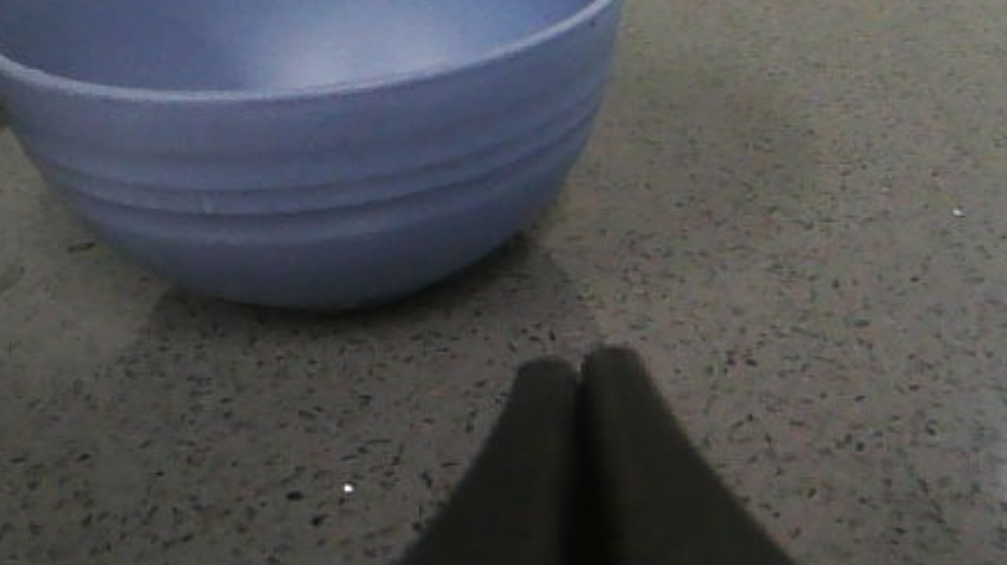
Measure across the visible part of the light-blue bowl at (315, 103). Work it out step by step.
True size ≈ 12.2 cm
Edge pixels: (3, 104), (598, 104)
Size in pixels = 598 − 3 = 595 px
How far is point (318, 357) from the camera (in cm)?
25.7
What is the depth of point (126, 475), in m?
0.224
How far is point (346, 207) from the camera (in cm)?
22.0
